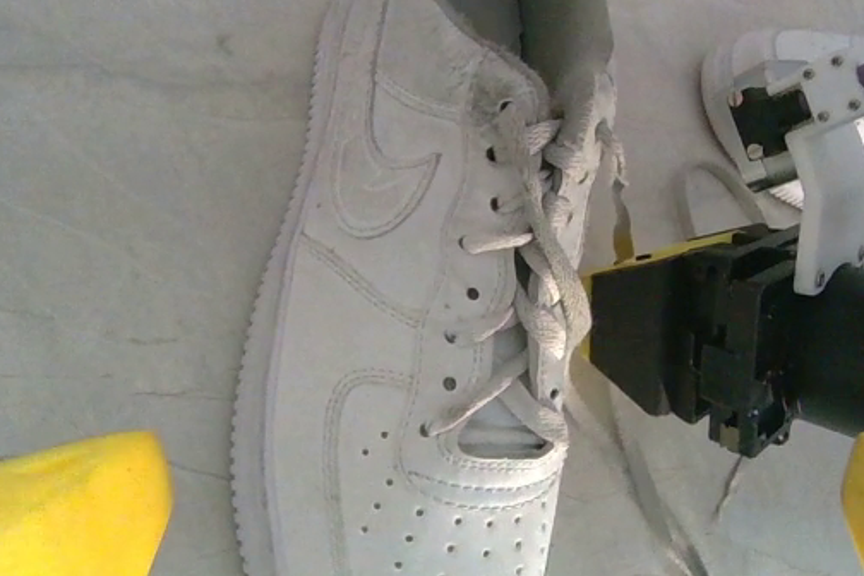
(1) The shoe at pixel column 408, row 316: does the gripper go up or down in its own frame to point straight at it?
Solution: down
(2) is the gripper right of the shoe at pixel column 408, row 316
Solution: yes
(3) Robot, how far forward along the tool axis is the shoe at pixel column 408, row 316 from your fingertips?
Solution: 9.1 centimeters
